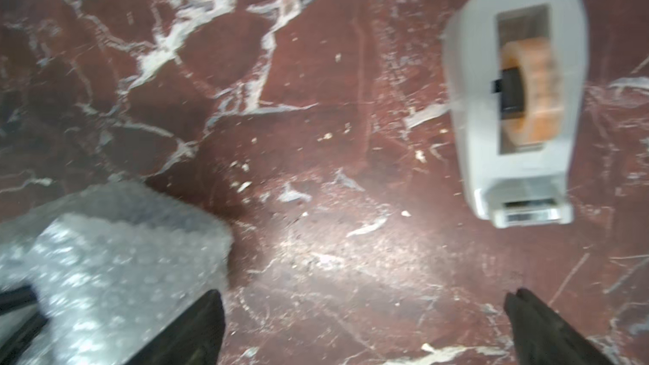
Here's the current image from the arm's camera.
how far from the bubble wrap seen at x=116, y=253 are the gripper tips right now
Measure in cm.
I'd put it at 14.3 centimetres.
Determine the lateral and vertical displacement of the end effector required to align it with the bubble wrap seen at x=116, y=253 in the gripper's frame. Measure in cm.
It's 13.2 centimetres to the left and 3.0 centimetres down in the gripper's frame.
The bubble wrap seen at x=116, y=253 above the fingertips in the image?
Yes.
